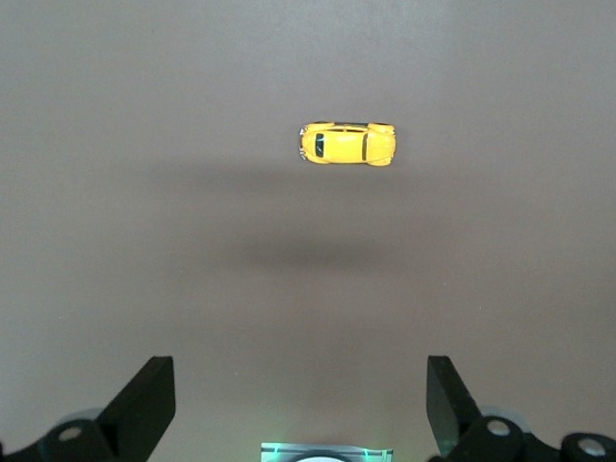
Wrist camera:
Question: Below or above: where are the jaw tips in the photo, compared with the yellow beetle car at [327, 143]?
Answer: below

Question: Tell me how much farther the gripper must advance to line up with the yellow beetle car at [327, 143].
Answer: 12.4 in

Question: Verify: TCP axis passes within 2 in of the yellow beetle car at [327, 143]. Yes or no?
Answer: no

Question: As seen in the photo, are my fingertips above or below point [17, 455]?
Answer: above

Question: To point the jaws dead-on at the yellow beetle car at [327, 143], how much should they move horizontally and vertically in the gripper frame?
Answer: right 0.3 in and up 3.8 in

